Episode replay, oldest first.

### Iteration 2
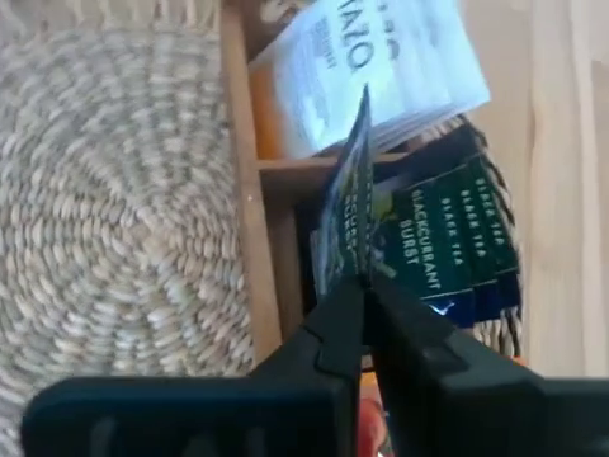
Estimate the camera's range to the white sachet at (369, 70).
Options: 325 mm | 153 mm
153 mm
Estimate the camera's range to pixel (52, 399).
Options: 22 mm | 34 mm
34 mm
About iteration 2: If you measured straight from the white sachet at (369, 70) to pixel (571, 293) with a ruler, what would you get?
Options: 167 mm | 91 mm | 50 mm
167 mm
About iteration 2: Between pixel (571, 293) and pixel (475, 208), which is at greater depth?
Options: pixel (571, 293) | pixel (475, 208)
pixel (571, 293)

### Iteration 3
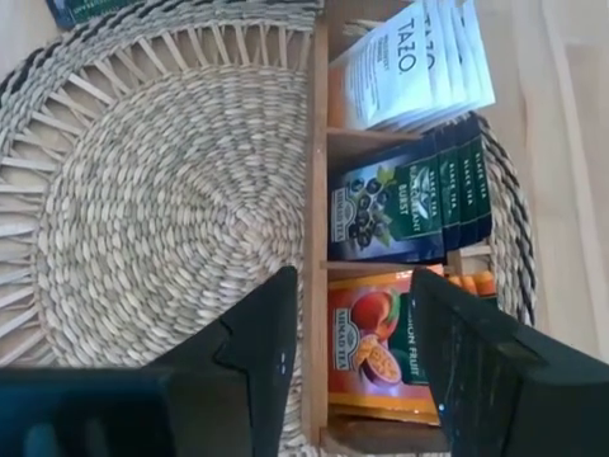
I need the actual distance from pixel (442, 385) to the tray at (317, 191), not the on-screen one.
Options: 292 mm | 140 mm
140 mm
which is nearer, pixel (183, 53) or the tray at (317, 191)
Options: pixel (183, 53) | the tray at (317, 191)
the tray at (317, 191)

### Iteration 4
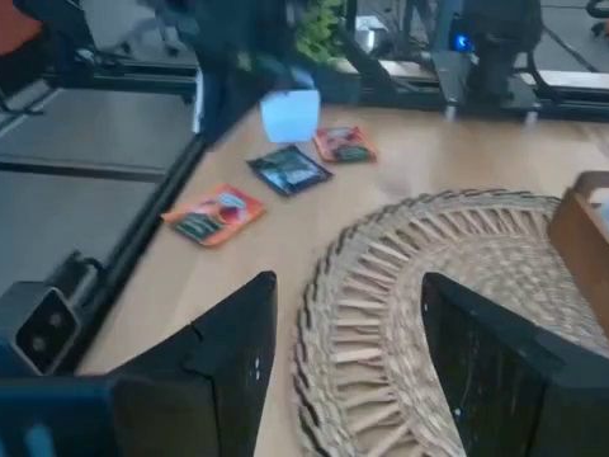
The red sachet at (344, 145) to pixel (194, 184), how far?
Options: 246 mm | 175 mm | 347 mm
175 mm

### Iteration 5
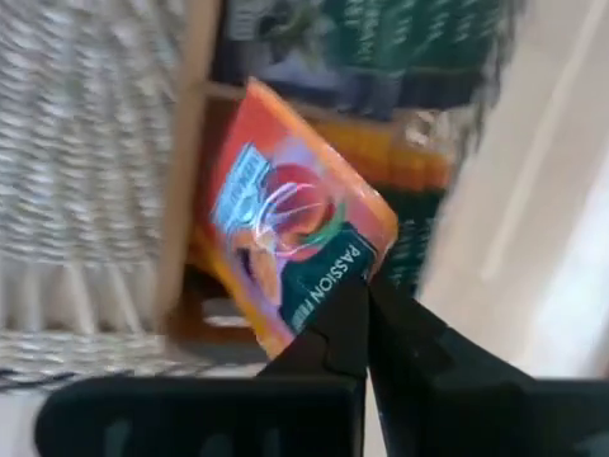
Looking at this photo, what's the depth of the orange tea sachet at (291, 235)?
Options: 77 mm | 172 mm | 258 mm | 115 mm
115 mm

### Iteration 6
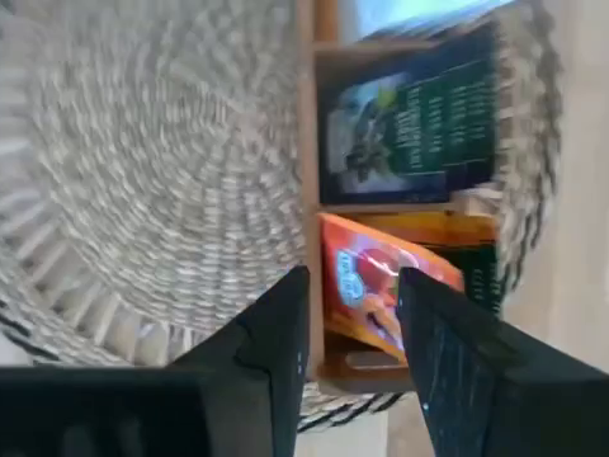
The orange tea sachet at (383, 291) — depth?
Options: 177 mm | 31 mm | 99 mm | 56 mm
177 mm
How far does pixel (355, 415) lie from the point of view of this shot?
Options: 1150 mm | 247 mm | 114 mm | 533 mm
247 mm
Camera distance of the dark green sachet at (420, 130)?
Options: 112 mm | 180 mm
180 mm
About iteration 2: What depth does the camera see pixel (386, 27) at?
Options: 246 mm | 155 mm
155 mm
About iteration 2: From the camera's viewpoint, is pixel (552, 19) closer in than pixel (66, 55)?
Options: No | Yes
No
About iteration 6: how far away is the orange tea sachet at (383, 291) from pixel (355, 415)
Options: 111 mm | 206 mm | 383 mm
111 mm
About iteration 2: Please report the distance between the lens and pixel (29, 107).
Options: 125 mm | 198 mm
198 mm
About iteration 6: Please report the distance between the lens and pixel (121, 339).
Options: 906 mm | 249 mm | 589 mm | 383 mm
249 mm
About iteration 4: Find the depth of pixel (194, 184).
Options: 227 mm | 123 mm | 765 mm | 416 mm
416 mm
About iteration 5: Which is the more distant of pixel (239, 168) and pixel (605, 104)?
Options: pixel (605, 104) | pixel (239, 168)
pixel (605, 104)
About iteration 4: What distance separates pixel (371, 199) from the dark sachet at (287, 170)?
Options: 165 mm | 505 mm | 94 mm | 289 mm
94 mm
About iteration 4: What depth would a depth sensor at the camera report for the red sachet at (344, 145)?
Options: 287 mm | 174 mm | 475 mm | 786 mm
475 mm
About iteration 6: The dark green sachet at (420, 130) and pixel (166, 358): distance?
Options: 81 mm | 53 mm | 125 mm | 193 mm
193 mm
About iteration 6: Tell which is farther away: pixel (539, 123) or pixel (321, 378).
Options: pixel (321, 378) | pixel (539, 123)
pixel (539, 123)
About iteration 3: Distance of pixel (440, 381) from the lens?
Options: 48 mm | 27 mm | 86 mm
86 mm
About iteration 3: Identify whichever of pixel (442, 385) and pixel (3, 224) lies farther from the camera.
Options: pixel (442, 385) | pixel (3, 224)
pixel (3, 224)
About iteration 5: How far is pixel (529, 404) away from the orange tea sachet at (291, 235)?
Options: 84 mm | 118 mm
84 mm
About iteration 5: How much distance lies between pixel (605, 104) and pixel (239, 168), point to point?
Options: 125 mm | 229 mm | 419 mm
229 mm
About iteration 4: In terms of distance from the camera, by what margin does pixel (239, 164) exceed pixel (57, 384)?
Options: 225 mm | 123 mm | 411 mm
411 mm
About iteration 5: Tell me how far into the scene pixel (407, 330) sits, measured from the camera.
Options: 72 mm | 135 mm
72 mm
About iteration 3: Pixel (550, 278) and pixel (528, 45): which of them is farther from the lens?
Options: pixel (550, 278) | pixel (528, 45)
pixel (528, 45)
